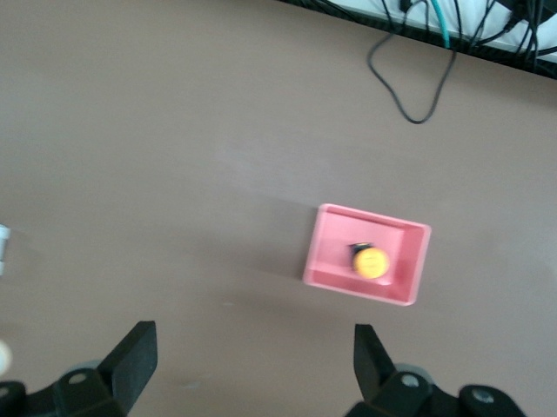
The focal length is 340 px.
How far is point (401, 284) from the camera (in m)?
0.476
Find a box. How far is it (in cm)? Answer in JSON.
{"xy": [327, 266], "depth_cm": 50.2}
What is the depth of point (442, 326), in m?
0.505
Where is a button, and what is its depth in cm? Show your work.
Location: (370, 262)
Edges: (371, 248), (371, 279)
Apparent size = 279 - 248 = 31 px
Physical size: about 4.0 cm
Distance = focal length * physical size / apparent size = 340 * 4.0 / 31 = 43.9 cm
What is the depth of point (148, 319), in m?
0.500
